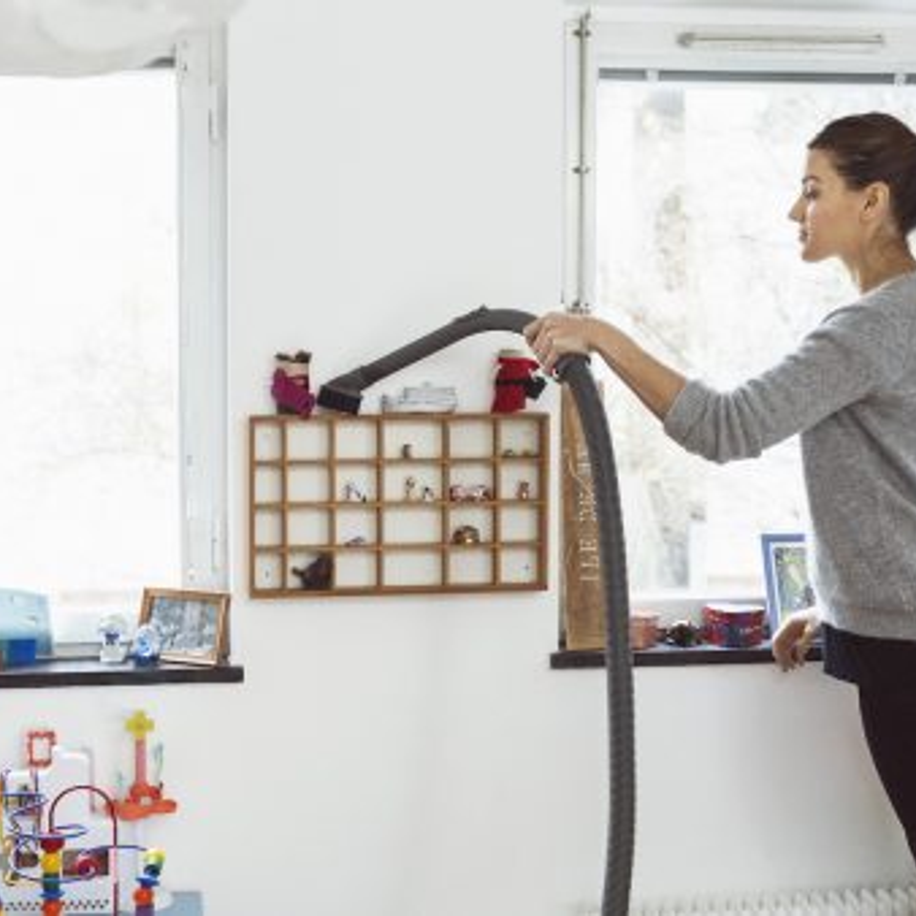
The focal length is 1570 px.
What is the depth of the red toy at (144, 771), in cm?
239.1
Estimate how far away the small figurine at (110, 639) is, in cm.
246.7
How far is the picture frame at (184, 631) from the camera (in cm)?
248.4
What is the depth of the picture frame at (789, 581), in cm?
265.8
